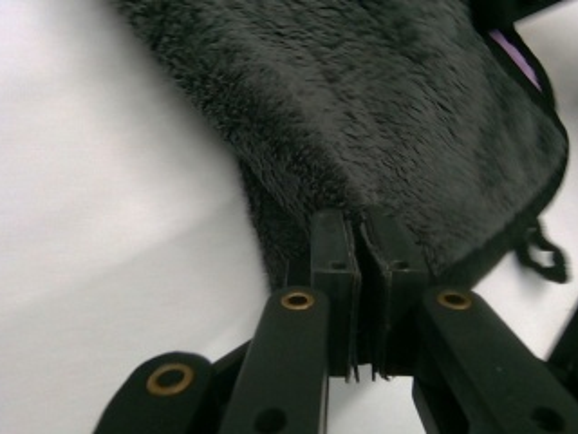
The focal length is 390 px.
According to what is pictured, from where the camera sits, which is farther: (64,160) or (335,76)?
(335,76)

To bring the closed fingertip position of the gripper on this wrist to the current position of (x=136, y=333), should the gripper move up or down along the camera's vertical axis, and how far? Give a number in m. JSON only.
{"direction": "down", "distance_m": 0.030}

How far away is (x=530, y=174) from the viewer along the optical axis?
7.46 inches

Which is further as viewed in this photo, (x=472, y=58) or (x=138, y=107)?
(x=472, y=58)

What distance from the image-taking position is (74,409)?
0.12 m

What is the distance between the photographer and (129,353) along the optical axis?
0.406 ft

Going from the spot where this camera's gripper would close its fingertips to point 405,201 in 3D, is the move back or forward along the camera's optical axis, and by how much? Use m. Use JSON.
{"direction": "forward", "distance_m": 0.045}

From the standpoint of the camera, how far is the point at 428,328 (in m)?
0.06

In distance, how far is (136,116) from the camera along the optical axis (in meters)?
0.15

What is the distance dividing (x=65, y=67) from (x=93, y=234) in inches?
2.41

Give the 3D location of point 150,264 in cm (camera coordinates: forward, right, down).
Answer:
(13.3, -4.6, 1.6)

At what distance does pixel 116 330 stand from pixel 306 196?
2.90 inches

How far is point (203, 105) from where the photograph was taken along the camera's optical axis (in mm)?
138

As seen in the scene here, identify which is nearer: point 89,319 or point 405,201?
point 89,319

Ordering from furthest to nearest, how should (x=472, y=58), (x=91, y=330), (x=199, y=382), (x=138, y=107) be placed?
1. (x=472, y=58)
2. (x=138, y=107)
3. (x=91, y=330)
4. (x=199, y=382)

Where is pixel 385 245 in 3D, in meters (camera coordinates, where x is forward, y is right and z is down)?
(0.082, 0.021, 0.006)

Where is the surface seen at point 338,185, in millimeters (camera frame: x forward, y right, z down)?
(130, 17, -11)

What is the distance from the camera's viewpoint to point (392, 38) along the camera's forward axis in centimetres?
18.1

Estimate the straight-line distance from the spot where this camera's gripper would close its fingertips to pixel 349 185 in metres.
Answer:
0.03

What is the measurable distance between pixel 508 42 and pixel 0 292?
0.816ft

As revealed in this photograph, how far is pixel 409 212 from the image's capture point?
0.15m

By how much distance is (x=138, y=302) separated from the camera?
0.423 ft

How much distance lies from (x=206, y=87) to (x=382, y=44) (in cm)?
9.1

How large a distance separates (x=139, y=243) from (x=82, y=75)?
6.5 centimetres

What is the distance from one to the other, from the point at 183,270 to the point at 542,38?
268 mm

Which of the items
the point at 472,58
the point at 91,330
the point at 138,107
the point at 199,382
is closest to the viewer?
the point at 199,382

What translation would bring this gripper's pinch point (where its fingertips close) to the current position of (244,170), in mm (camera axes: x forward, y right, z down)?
(38, -34, -24)
